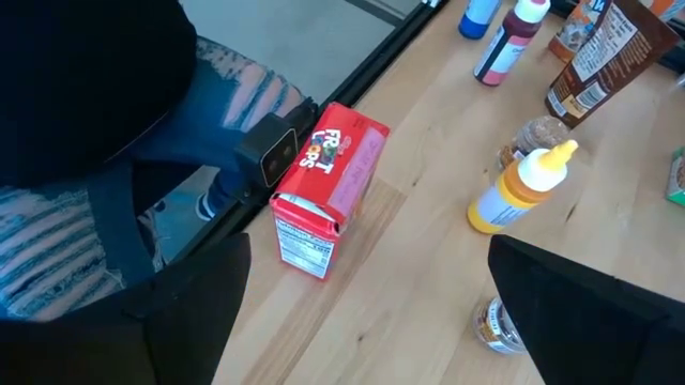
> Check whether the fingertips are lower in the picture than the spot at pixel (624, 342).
No
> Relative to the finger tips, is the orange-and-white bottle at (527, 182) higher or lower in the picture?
Higher
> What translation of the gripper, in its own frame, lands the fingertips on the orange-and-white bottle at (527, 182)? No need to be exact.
Right: 5in, then down: 1in, then forward: 5in
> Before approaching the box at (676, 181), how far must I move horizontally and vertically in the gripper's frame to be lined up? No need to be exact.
Right: 13in, then down: 2in
